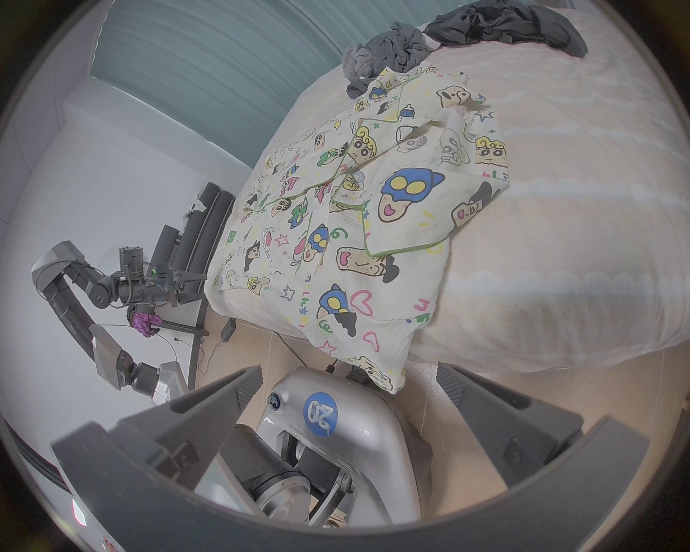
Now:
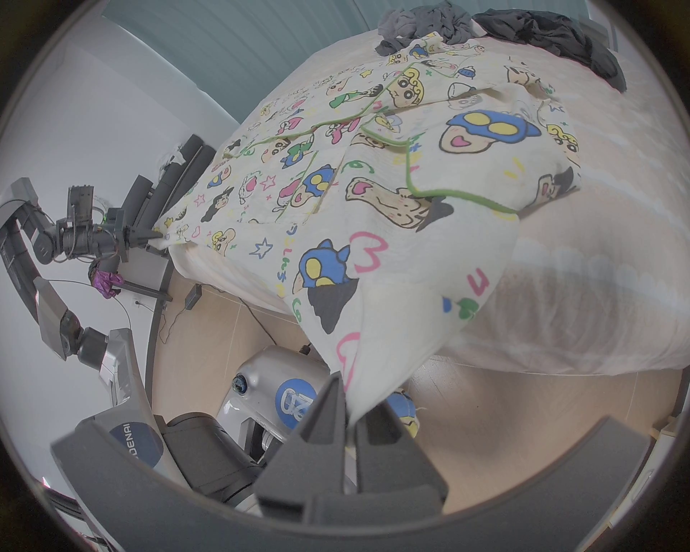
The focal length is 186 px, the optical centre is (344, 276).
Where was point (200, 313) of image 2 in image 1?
[236, 345]
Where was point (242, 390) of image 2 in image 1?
[276, 406]
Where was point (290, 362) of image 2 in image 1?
[314, 379]
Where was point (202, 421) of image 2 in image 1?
[242, 430]
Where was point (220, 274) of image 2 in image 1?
[251, 313]
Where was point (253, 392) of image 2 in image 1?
[285, 407]
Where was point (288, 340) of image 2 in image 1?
[315, 361]
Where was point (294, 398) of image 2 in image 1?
[318, 409]
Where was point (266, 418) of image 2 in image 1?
[296, 428]
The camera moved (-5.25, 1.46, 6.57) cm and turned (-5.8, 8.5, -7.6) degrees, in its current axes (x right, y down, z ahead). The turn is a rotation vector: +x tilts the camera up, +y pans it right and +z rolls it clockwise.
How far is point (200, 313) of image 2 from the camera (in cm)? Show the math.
In image 1: (236, 345)
Lens distortion: too large to triangulate
Depth by eye ≈ 102.0 cm
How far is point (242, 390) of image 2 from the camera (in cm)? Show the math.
In image 1: (276, 406)
Lens distortion: too large to triangulate
Depth by eye ≈ 33.9 cm
